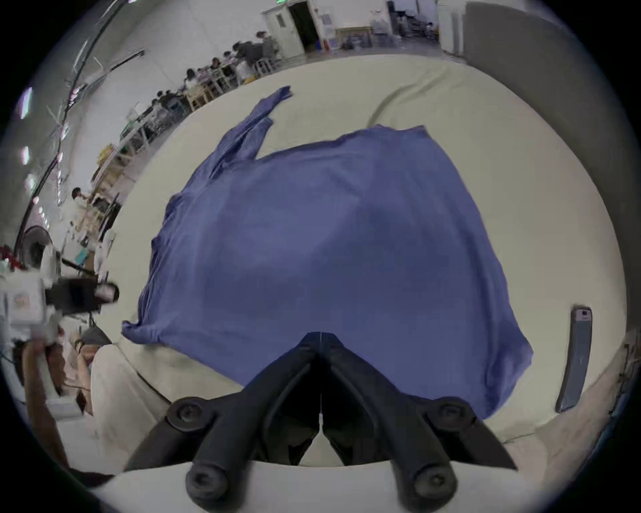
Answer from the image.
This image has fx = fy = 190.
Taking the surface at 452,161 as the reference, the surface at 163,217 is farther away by 14 centimetres.
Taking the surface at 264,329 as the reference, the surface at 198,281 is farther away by 4 centimetres.
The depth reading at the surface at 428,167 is 22 centimetres.
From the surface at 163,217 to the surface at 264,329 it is 40 centimetres.
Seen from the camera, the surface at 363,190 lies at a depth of 22 centimetres.
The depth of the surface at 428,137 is 24 centimetres.
